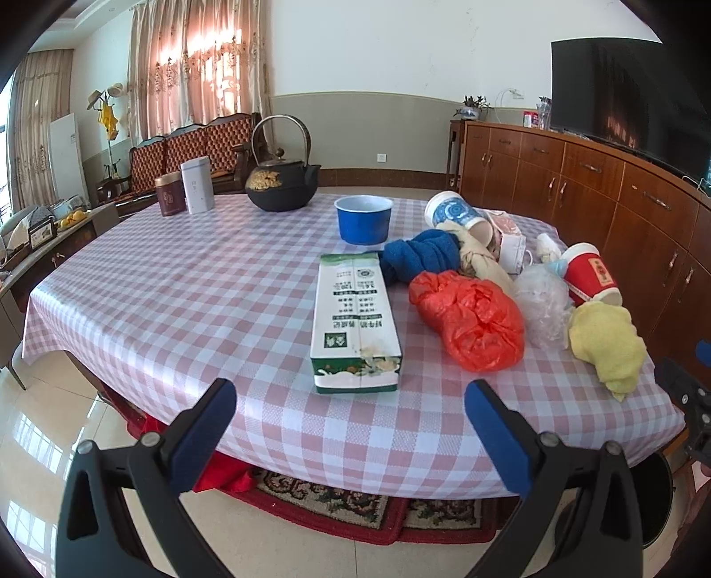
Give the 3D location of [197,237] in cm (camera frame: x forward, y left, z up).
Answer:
(41.3, 26.3, 11.5)

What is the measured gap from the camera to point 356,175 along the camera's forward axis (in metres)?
2.459

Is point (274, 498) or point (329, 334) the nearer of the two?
point (329, 334)

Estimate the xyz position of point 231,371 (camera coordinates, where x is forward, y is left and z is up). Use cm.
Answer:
(18.5, 8.7, -5.1)

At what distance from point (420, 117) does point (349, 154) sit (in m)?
0.796

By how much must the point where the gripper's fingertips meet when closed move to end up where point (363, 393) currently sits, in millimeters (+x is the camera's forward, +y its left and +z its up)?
(41, -11, -25)

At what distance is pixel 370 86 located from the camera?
6.308 feet

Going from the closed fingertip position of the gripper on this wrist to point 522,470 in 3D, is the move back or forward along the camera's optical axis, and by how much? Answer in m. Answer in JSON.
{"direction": "back", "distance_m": 0.072}

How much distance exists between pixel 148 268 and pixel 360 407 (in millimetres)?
370

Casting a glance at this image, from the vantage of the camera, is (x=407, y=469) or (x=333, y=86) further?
(x=333, y=86)

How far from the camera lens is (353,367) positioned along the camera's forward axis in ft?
0.508

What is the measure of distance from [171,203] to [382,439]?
664 mm

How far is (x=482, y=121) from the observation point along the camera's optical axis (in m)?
1.871

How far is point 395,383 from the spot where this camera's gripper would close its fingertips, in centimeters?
4.9

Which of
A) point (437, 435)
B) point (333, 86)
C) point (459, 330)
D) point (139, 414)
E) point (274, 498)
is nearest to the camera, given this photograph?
point (437, 435)

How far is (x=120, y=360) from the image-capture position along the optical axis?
0.198m

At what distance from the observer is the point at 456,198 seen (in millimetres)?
344

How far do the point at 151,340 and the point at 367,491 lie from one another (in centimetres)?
23.8

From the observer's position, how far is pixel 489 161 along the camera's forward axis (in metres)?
1.509

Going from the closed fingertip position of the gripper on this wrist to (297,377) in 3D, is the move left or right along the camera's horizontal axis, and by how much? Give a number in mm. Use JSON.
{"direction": "left", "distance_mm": 35}

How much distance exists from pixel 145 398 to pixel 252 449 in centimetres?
12.8

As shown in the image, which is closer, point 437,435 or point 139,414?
point 437,435

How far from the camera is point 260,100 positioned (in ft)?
6.256

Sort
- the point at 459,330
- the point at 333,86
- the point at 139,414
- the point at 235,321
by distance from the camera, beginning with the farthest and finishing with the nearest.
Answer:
the point at 333,86 → the point at 139,414 → the point at 235,321 → the point at 459,330

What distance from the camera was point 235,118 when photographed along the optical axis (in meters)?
1.950

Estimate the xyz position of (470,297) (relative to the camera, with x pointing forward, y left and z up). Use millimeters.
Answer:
(176, -86, 4)

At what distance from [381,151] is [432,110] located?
683 millimetres
